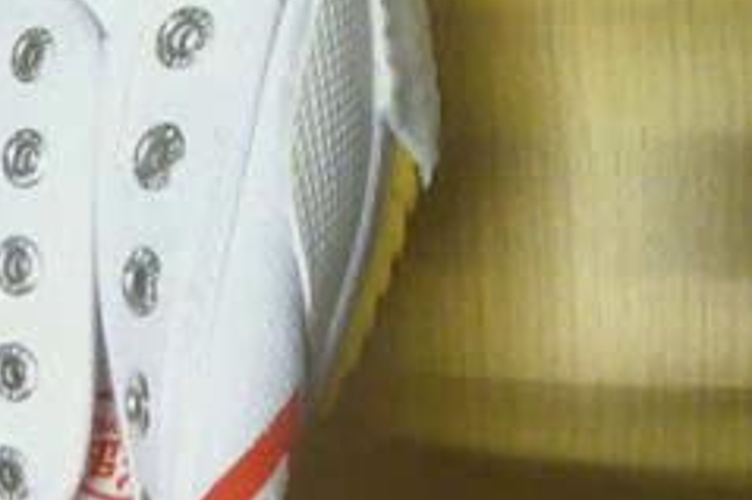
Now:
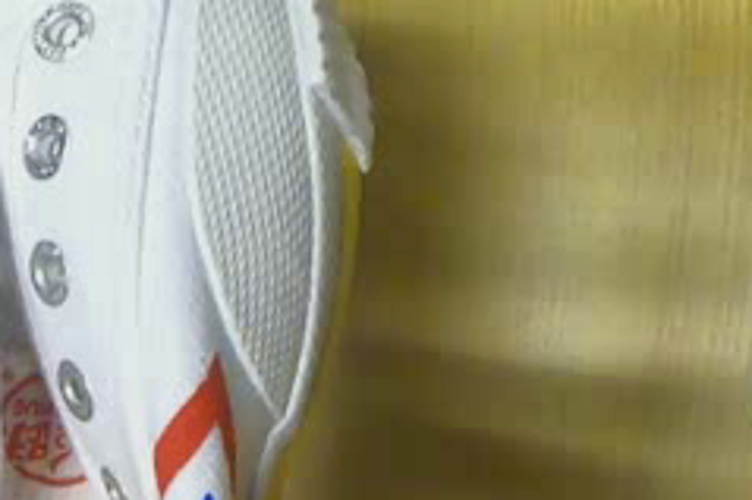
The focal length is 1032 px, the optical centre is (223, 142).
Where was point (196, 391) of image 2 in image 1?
moved
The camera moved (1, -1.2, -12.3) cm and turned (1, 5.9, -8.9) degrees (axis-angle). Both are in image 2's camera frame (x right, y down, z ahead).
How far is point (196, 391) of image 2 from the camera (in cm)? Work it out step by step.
Same point in image 1: it moved, so can't triangulate
Depth ~ 12.4 cm
